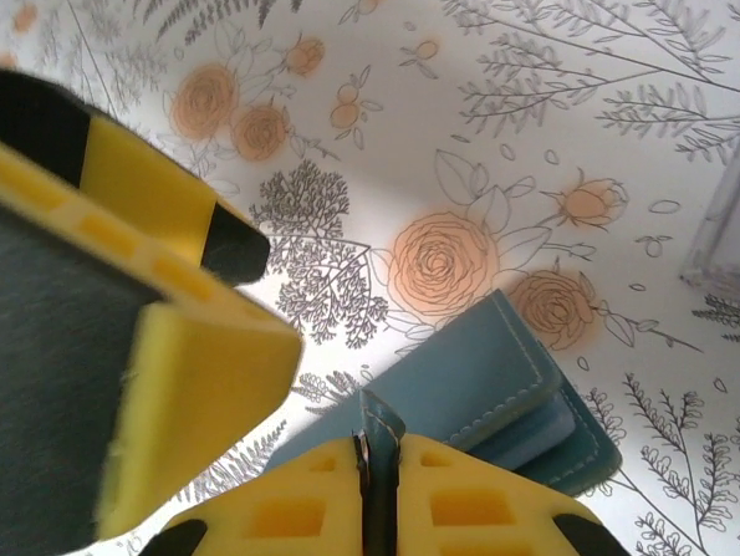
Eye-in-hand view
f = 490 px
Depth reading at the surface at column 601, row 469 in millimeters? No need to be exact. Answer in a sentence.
The depth of the surface at column 601, row 469 is 109 millimeters.
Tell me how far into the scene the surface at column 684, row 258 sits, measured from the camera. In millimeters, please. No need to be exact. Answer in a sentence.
From the viewpoint of this photo, the surface at column 684, row 258 is 151 millimeters away.
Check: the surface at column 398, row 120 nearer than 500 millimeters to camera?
Yes.
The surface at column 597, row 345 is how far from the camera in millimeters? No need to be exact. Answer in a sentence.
Measured from the camera, the surface at column 597, row 345 is 156 millimeters away.
